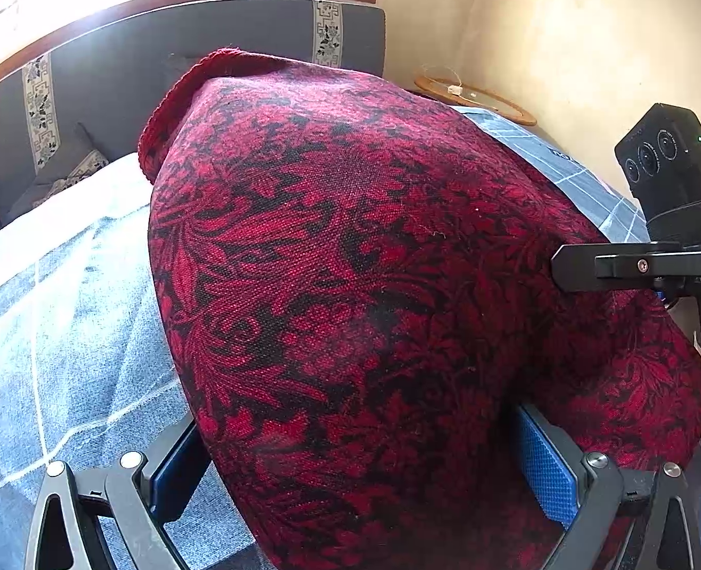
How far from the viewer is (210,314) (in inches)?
2.83

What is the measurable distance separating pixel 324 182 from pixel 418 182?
2.6 centimetres

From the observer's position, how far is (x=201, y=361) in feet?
0.230

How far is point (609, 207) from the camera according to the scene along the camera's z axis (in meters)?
0.316

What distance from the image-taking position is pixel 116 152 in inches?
29.50

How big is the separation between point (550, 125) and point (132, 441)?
181.2 centimetres

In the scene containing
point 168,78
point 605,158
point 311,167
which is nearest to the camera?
point 311,167

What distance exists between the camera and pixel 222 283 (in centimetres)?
7.3

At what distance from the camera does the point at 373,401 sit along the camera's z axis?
0.065 meters

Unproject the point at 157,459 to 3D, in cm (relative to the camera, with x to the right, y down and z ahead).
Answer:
(-5.2, 4.5, 6.3)

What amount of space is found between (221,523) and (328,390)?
0.298ft

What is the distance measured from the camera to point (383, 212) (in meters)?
0.078

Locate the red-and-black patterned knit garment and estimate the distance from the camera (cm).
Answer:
(362,286), 7.2 cm

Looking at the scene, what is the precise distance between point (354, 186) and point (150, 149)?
0.388 ft

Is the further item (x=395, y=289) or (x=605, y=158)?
(x=605, y=158)

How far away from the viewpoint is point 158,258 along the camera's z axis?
85 mm

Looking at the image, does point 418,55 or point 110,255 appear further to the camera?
point 418,55

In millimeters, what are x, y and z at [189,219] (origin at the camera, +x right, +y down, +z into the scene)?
(-46, -19, 81)
